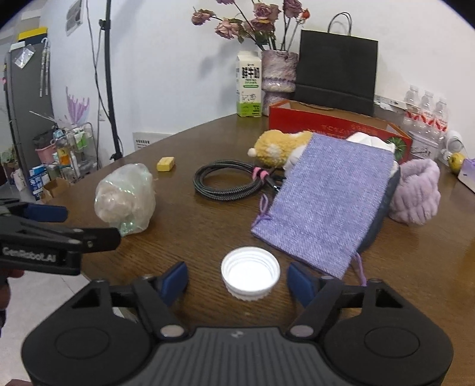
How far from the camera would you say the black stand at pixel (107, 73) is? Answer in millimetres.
597 millimetres

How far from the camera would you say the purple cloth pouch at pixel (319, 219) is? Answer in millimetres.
184 millimetres

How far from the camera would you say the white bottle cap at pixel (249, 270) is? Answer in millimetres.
152 millimetres

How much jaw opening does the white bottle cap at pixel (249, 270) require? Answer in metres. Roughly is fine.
0.04 metres

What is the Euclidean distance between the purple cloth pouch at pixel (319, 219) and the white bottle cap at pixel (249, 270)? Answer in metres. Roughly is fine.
0.08 metres

